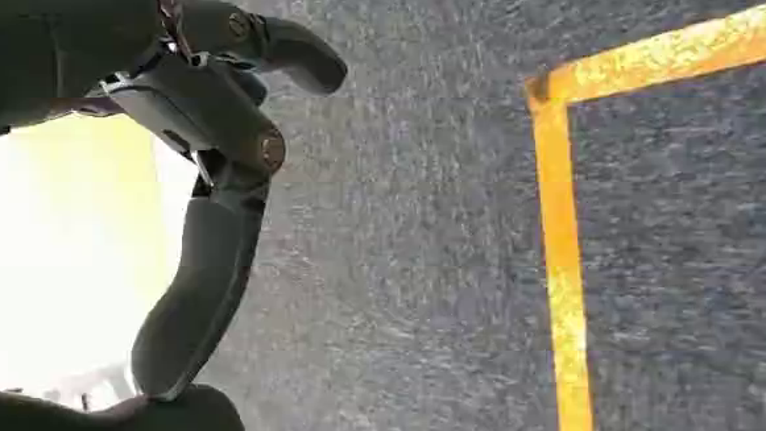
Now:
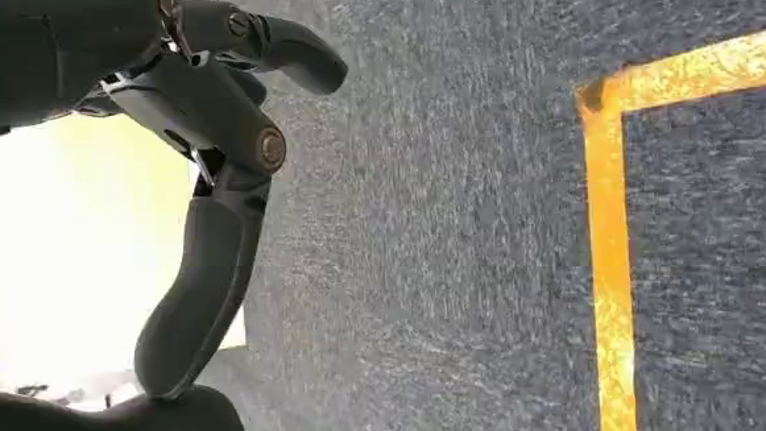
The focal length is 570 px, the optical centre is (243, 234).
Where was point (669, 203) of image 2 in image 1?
[611, 188]
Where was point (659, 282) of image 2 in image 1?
[605, 263]
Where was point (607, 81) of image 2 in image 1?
[552, 73]
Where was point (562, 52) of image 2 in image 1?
[510, 46]
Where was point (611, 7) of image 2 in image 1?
[553, 3]
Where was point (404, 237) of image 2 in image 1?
[368, 227]
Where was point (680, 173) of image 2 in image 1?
[621, 160]
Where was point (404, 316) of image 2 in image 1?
[372, 304]
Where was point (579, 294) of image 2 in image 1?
[534, 276]
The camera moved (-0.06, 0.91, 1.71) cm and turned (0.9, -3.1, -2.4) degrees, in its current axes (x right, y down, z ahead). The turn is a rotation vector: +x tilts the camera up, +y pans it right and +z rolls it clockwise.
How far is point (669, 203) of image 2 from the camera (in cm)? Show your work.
Same point in image 1: (611, 188)
Lens distortion: small
Corrected for the turn = (611, 188) rotated by (-0.9, 3.1, 2.4) degrees = (657, 212)
Parallax in x = 657 − 669 = -12 px
Pixels from centre = 657 − 243 = 414 px
Depth = (focal length × move right − pixels from centre × move ahead) ÷ parallax = (570 × (-0.06) − 414 × 1.71) ÷ (-12) = (-34.2 − 707.94) ÷ (-12) = -742.14 ÷ (-12) = 61.8 cm
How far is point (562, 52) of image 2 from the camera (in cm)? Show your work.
Same point in image 1: (510, 46)
Lens distortion: small
Corrected for the turn = (510, 46) rotated by (-0.9, 3.1, 2.4) degrees = (555, 63)
Parallax in y = 63 − 52 = 11 px
Pixels from centre = 63 − 234 = -171 px
Depth = (focal length × move down − pixels from centre × move ahead) ÷ parallax = (570 × 0.91 − (-171) × 1.71) ÷ 11 = (518.7 − (-292.41)) ÷ 11 = 811.11 ÷ 11 = 73.7 cm
